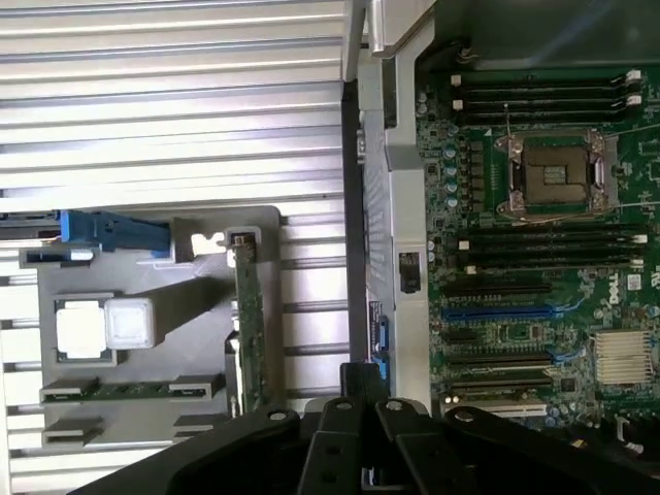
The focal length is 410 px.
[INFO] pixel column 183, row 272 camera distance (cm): 36.2
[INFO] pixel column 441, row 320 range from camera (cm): 34.8
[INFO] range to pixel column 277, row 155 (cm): 36.8
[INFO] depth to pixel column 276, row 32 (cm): 36.4
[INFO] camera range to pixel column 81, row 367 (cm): 34.8
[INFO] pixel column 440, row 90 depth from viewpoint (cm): 34.1
